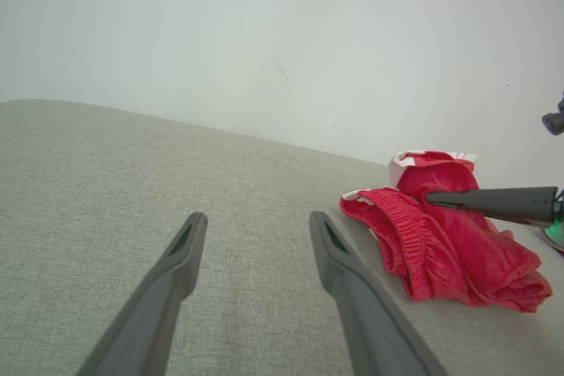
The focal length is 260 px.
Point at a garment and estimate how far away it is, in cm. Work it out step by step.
Pixel: (445, 245)
Opposite edges: (391, 159), (499, 305)
Span in pixels = sqrt((499 - 391)**2 + (305 - 159)**2) = 182 px
True span ~ 13.7 cm
Distance from the camera = focal length * true span / span in pixels = 260 * 13.7 / 182 = 19.6 cm
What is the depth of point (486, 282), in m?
0.18
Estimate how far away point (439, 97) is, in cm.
58.6
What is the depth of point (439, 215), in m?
0.20
